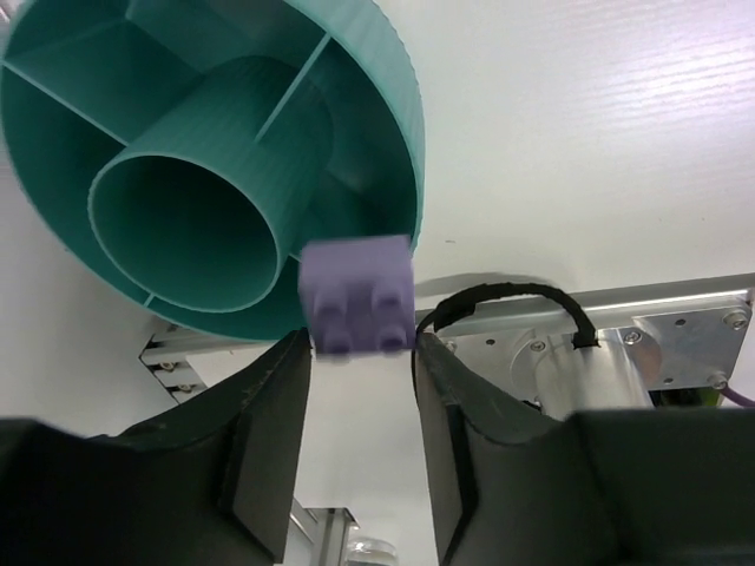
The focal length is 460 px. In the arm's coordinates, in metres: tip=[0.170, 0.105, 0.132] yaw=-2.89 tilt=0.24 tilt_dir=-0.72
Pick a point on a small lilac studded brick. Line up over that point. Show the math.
Small lilac studded brick: pixel (355, 282)
Going straight down, the gripper lands at: (361, 341)
Gap right in the image ≈ -0.001 m
Gap up in the image ≈ 0.024 m
Image right, in the arm's axes = (cos(yaw), sin(yaw)) = (cos(-2.89), sin(-2.89)) = (-0.969, -0.249)
Image up, in the arm's axes = (-sin(yaw), cos(yaw)) = (0.249, -0.969)
Move = gap right × image right + gap up × image up = -0.001 × (-0.969, -0.249) + 0.024 × (0.249, -0.969) = (0.007, -0.023) m
Goal = tip + move = (0.170, 0.105) + (0.007, -0.023) = (0.177, 0.082) m
Distance to move = √(0.007² + (-0.023)²) = 0.024 m
Lined up already (within 0.02 m)? 0.024 ≥ 0.02, so no
